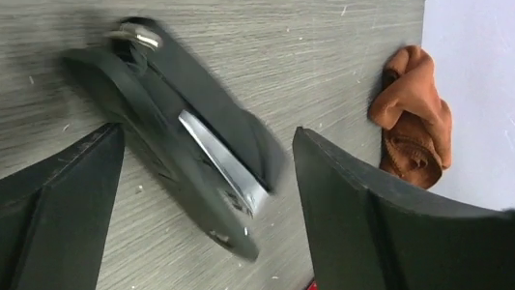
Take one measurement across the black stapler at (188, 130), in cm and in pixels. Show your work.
Physical span ≈ 5.4 cm
Endpoints: (147, 166), (230, 95)
Apparent span = √((230 − 147)² + (166 − 95)²) = 109 px
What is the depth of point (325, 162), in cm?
11.0
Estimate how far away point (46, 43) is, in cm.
14.9
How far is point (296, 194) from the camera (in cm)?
32.5
